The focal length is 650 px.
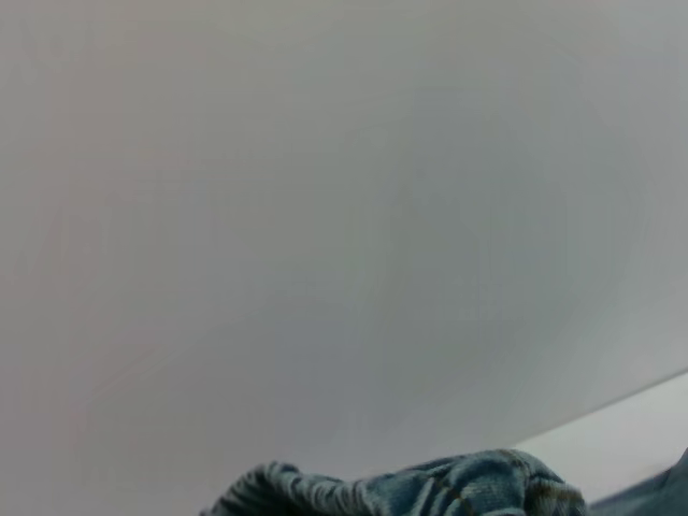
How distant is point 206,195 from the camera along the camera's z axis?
33.6 centimetres

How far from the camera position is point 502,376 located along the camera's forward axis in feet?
1.692

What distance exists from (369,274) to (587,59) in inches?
9.50

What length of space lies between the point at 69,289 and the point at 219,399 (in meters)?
0.103

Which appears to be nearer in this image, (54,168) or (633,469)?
(54,168)

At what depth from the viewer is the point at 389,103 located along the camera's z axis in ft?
1.255

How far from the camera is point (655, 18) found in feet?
1.733

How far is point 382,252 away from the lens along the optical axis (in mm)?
404

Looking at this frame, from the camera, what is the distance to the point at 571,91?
482 millimetres

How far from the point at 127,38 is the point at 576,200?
0.361 meters

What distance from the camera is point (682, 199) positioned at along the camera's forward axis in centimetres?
62.4

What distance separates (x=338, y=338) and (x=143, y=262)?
5.11 inches

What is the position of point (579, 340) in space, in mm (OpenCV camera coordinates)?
(211, 69, 574)

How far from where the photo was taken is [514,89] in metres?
0.443

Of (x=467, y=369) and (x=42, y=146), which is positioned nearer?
(x=42, y=146)

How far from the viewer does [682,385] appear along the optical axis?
0.733 m

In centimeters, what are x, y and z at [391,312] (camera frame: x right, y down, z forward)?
(3.5, 3.3, 42.0)

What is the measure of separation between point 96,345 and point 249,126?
0.134m

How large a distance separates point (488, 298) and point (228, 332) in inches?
8.19

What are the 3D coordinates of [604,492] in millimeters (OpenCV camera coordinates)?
(211, 183, 522)

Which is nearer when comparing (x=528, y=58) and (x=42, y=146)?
(x=42, y=146)
